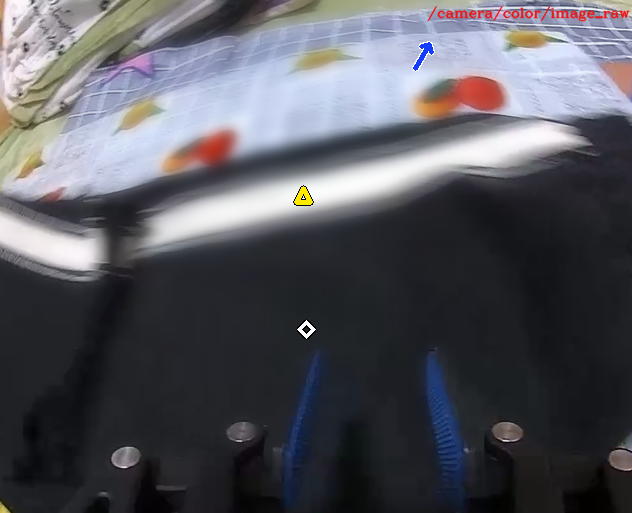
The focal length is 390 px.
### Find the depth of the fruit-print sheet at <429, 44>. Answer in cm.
38.5

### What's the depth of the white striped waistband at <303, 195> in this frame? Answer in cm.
25.1

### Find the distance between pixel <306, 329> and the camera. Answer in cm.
19.7

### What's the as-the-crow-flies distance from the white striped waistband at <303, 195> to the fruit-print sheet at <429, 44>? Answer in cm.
27.7

